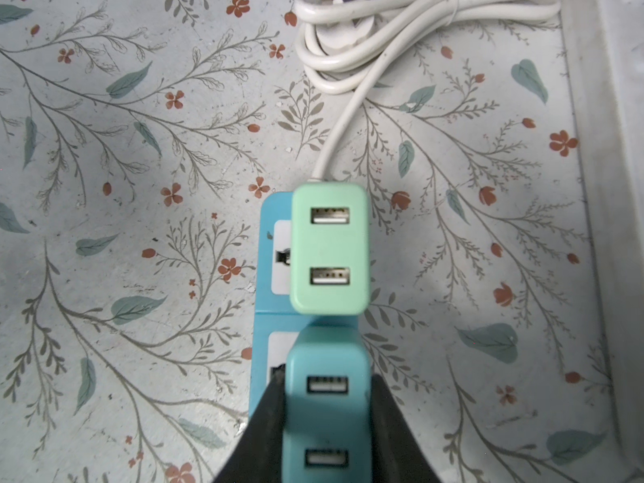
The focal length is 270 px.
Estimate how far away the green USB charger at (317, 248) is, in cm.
8.7
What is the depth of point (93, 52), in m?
0.191
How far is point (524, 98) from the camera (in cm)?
17.9
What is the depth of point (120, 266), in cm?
16.3
